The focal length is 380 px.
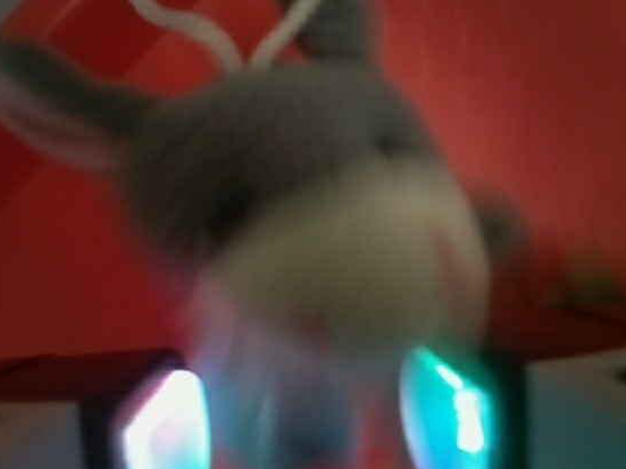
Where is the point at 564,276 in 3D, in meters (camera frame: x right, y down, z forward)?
(0.069, 0.011, 0.100)

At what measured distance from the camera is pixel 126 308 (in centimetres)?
9.6

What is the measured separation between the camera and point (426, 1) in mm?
97

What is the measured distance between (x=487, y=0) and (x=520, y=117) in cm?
3.3

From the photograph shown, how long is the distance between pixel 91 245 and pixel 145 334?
27 mm

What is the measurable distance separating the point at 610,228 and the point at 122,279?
0.13m

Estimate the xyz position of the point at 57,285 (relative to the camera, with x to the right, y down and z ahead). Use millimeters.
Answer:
(-68, 14, 95)

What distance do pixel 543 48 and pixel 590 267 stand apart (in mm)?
61

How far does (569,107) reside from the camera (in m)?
0.10

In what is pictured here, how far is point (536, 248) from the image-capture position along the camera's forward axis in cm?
10.0

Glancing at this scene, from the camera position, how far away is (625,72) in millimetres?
100

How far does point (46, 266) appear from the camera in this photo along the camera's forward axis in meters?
0.10

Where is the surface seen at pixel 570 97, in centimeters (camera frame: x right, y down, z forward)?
(7.0, -3.8, 9.9)

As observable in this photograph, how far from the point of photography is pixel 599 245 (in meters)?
0.10

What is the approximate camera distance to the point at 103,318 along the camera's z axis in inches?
3.77

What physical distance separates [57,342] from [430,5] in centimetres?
13.4

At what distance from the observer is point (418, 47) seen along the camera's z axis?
0.10m

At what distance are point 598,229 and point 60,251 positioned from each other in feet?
0.48
